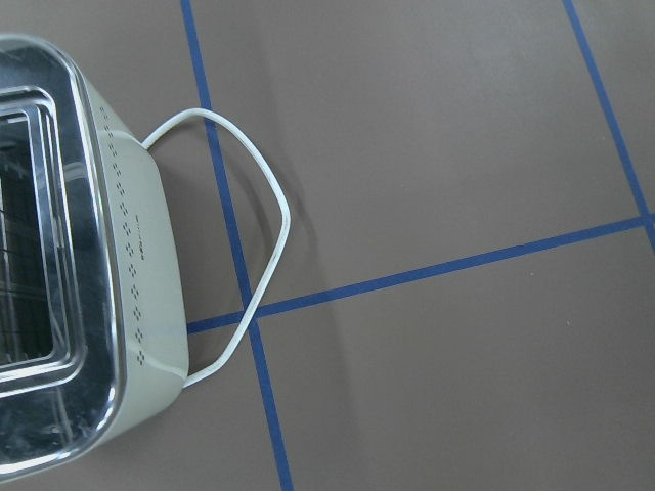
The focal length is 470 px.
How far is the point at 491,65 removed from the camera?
49.5 centimetres

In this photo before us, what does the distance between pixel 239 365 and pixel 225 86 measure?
27.5cm

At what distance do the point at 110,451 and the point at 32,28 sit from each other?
0.422 m

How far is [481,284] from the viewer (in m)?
0.454

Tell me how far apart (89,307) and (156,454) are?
8.63 inches

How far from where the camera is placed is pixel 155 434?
41.8 centimetres

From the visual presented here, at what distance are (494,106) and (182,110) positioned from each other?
0.316 m

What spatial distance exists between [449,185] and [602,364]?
0.725 ft

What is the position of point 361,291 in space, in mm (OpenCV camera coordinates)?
(32, 41, 448)

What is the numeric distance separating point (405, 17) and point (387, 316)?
0.313 meters

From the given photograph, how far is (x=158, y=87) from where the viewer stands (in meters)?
0.475

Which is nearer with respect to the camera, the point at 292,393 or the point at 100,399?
the point at 100,399

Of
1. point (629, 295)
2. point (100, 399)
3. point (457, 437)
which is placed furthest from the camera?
point (629, 295)

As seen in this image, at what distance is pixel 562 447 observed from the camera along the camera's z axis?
0.430 m

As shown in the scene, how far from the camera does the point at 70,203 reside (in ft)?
0.869

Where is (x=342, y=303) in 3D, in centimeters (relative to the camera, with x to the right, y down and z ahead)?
(1.4, 5.2, 44.6)

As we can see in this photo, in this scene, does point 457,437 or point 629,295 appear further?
point 629,295

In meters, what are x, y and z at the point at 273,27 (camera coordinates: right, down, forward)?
(-0.056, -0.228, 0.492)

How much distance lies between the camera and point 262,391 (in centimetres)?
42.8

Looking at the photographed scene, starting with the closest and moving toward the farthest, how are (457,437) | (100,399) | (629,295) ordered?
(100,399), (457,437), (629,295)

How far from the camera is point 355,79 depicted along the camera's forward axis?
48.6 cm

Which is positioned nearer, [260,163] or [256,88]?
[260,163]

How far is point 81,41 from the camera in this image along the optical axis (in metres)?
0.479
